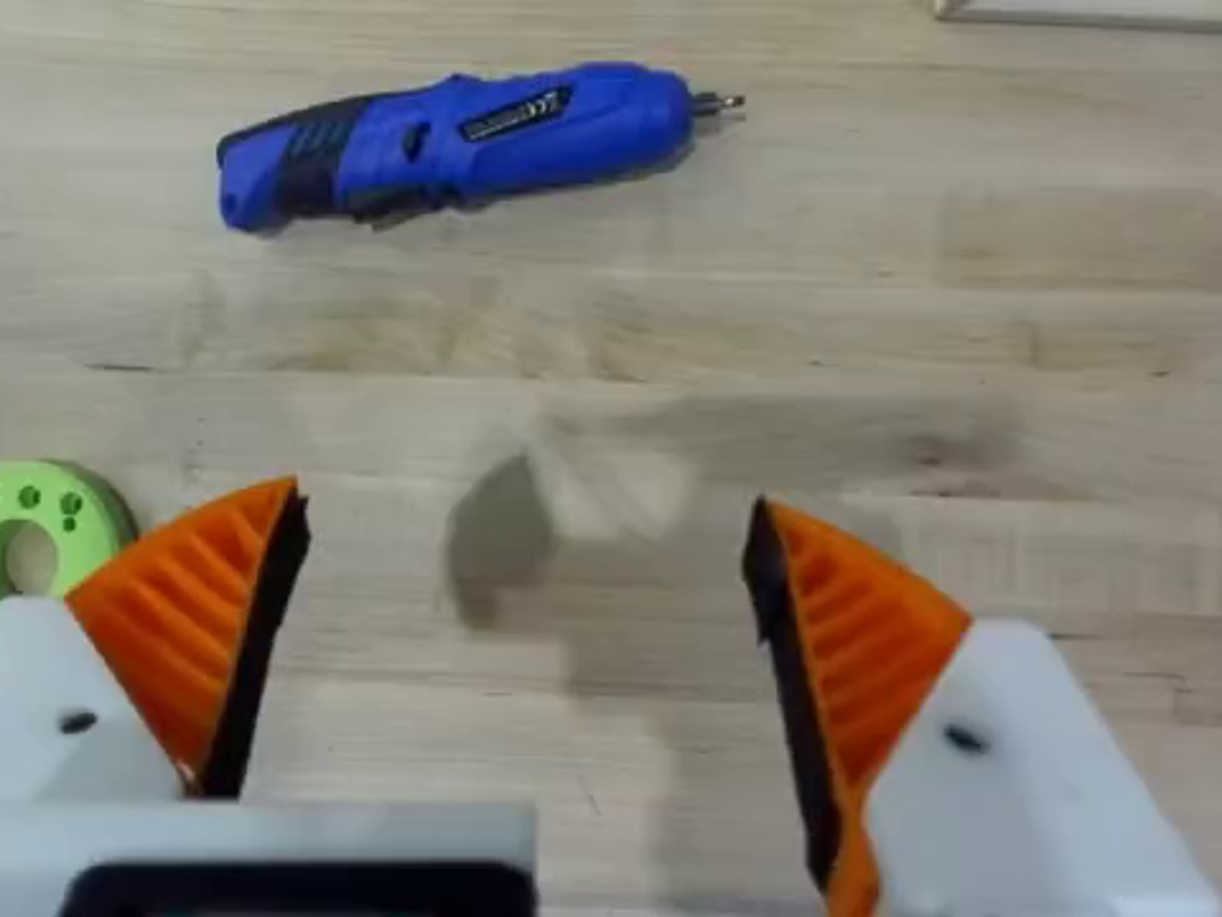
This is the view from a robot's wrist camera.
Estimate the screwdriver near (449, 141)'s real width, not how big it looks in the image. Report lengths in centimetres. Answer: It measures about 5.2 cm.
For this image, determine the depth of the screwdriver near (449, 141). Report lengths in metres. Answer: That's 0.387 m.
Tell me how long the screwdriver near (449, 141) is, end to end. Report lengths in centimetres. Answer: I'd say 22.4 cm.
